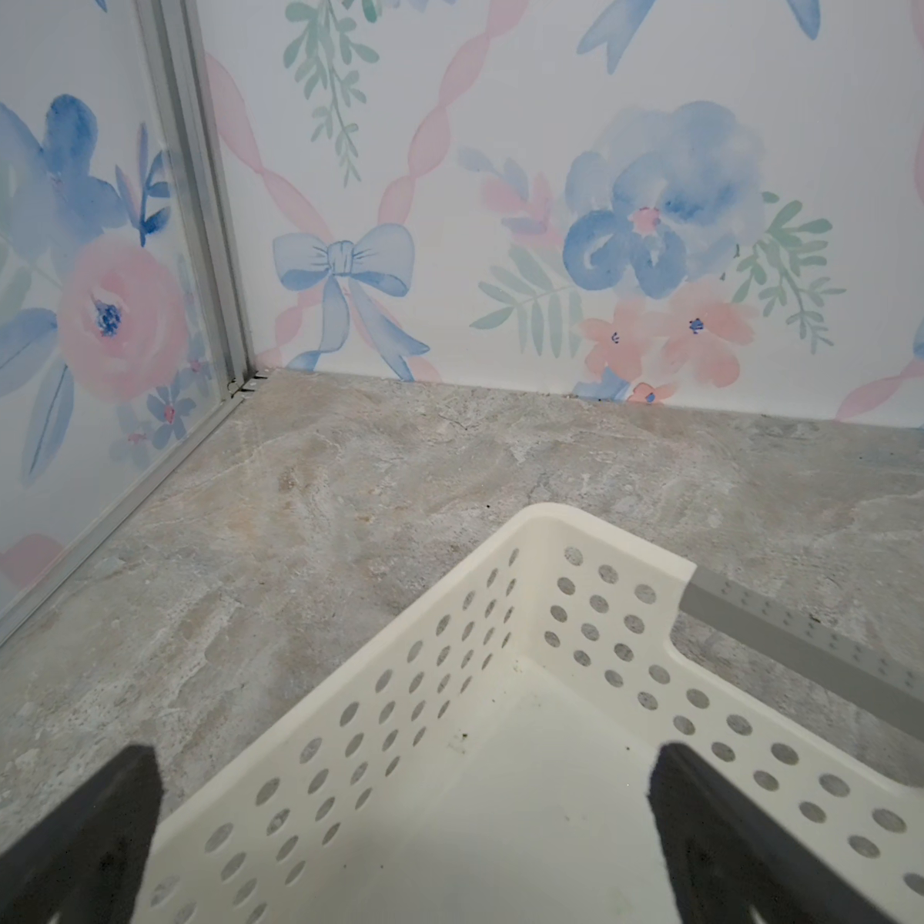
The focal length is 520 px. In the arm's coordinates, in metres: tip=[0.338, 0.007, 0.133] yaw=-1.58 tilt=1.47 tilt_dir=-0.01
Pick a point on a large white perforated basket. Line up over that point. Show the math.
Large white perforated basket: at (481, 641)
Going straight down, the gripper lands: below the picture
Offset right in the picture: about 0.032 m
Offset up in the picture: about 0.098 m
Picture right, in the arm's axes = (cos(yaw), sin(yaw)) = (cos(-1.58), sin(-1.58)) = (-0.009, -1.000)
Picture up, in the arm's axes = (-sin(yaw), cos(yaw)) = (1.000, -0.009)
Move = offset right * picture right + offset up * picture up = 0.032 * (-0.009, -1.000) + 0.098 * (1.000, -0.009) = (0.098, -0.033) m
New position = tip + move = (0.338, 0.007) + (0.098, -0.033) = (0.436, -0.026) m
Distance to move = sqrt(0.098^2 + (-0.033)^2) = 0.103 m
Lined up before moving (within 0.02 m)? 0.103 >= 0.02, so no
